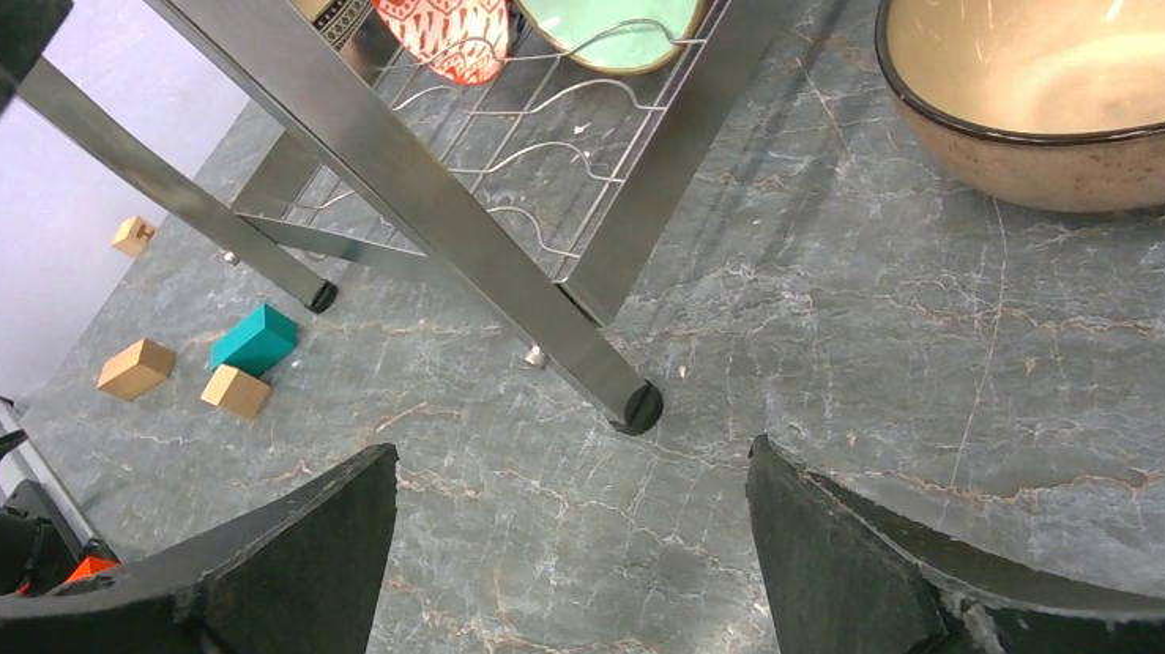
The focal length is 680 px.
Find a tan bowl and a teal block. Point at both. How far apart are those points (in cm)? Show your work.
Tan bowl: pixel (1075, 98), depth ≈ 23.3 cm
Teal block: pixel (259, 342), depth ≈ 42.7 cm
Difference across the image ≈ 37.9 cm
Depth difference = 42.7 - 23.3 = 19.4 cm
Straight-line distance = √(difference across the image² + depth difference²) = √(37.9² + 19.4²) = 42.6 cm
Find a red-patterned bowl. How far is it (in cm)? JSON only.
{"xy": [454, 32], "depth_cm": 41.3}
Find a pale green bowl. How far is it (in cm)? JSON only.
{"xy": [634, 48], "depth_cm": 32.3}
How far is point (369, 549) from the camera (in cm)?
12.7
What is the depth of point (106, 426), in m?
0.530
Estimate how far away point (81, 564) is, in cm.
40.1
